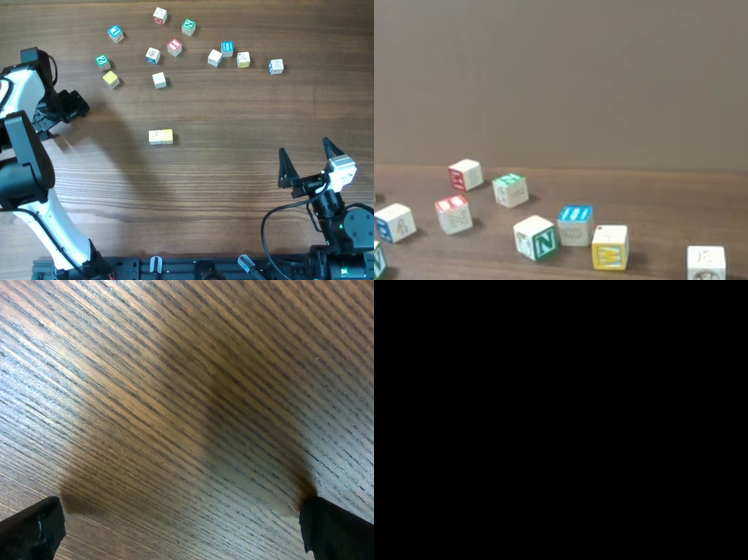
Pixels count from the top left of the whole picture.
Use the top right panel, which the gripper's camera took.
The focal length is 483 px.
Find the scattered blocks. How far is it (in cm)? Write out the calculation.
Position in the image: (535, 239)
Endpoints: (517, 247), (556, 228)
Apparent span = √((556 − 517)² + (247 − 228)²) = 43 px
True span ≈ 4.3 cm
Distance = focal length × true span / apparent span = 483 × 4.3 / 43 = 48.3 cm
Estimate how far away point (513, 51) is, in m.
0.627
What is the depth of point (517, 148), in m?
0.689
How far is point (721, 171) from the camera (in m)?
0.626
